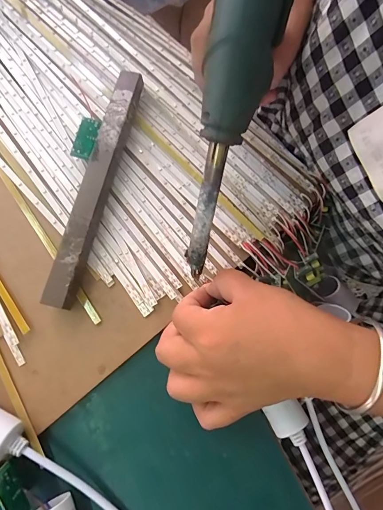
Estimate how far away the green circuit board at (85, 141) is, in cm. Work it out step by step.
Edges: (93, 118), (78, 158)
Physical size ≈ 3.8 cm
Apparent size = √((93 − 78)² + (158 − 118)²) = 43 px
Focal length ≈ 330 px
Depth = focal length × physical size ÷ apparent size = 330 × 3.8 ÷ 43 = 29.2 cm
